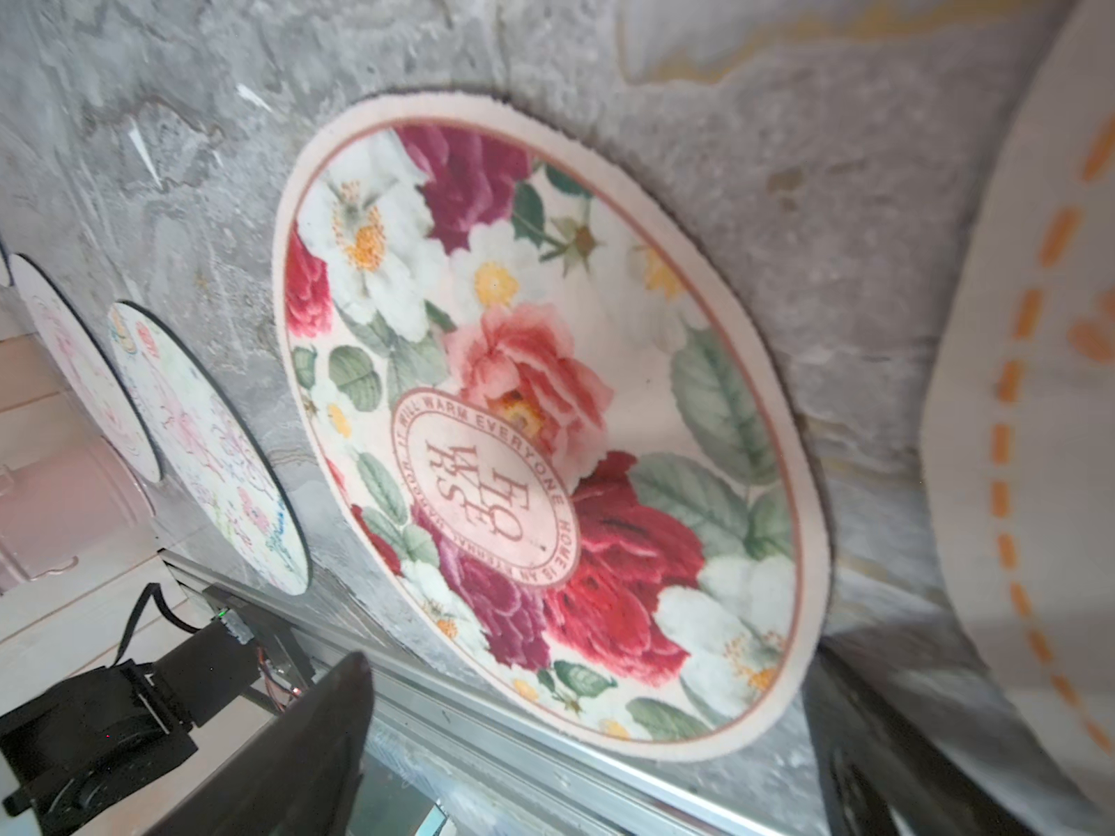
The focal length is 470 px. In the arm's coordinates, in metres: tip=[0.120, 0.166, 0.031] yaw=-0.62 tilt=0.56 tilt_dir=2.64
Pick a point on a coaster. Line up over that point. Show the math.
Coaster: at (543, 405)
Going straight down, the gripper lands at: (654, 590)
Offset right in the picture ≈ -0.031 m
Offset up in the picture ≈ 0.038 m
Picture right, in the arm's axes = (cos(yaw), sin(yaw)) = (cos(-0.62), sin(-0.62)) = (0.814, -0.581)
Picture up, in the arm's axes = (-sin(yaw), cos(yaw)) = (0.581, 0.814)
Move = offset right · picture right + offset up · picture up = -0.031 · (0.814, -0.581) + 0.038 · (0.581, 0.814) = (-0.003, 0.049) m
Goal = tip + move = (0.120, 0.166) + (-0.003, 0.049) = (0.117, 0.215) m
Distance to move = √((-0.003)² + 0.049²) = 0.049 m
Lined up before moving (within 0.02 m)? 0.049 ≥ 0.02, so no
